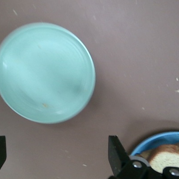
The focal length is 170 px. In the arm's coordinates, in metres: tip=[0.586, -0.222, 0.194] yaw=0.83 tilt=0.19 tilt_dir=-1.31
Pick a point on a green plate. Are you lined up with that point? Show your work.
Green plate: at (44, 71)
Spot straight below the gripper: (73, 80)
Offset right in the picture ≈ -0.058 m
Offset up in the picture ≈ 0.017 m
Picture right, in the arm's axes = (cos(yaw), sin(yaw)) = (cos(0.83), sin(0.83)) = (0.675, 0.738)
Picture up, in the arm's axes = (-sin(yaw), cos(yaw)) = (-0.738, 0.675)
Move = offset right * picture right + offset up * picture up = -0.058 * (0.675, 0.738) + 0.017 * (-0.738, 0.675) = (-0.052, -0.031) m
Target = tip + move = (0.586, -0.222) + (-0.052, -0.031) = (0.534, -0.253) m
Length of the move = sqrt((-0.052)^2 + (-0.031)^2) = 0.061 m
Lined up (within 0.02 m)? 0.061 >= 0.02, so no
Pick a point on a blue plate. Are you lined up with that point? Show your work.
Blue plate: at (165, 138)
Spot straight below the gripper: (73, 80)
Offset right in the picture ≈ 0.194 m
Offset up in the picture ≈ -0.125 m
Picture right, in the arm's axes = (cos(yaw), sin(yaw)) = (cos(0.83), sin(0.83)) = (0.675, 0.738)
Picture up, in the arm's axes = (-sin(yaw), cos(yaw)) = (-0.738, 0.675)
Move = offset right * picture right + offset up * picture up = 0.194 * (0.675, 0.738) + (-0.125) * (-0.738, 0.675) = (0.223, 0.059) m
Target = tip + move = (0.586, -0.222) + (0.223, 0.059) = (0.809, -0.163) m
Length of the move = sqrt(0.223^2 + 0.059^2) = 0.231 m
Lined up (within 0.02 m)? 0.231 >= 0.02, so no
